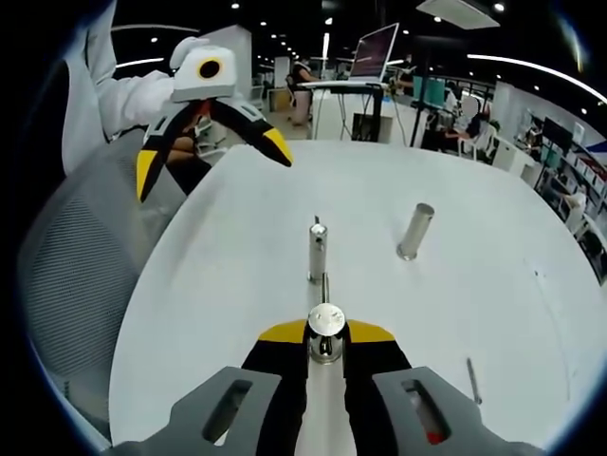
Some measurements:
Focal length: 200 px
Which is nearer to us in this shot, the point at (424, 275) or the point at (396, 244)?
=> That's the point at (424, 275).
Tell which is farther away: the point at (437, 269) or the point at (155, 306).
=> The point at (437, 269) is more distant.
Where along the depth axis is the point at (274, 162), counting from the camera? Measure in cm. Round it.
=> Looks like 39 centimetres.
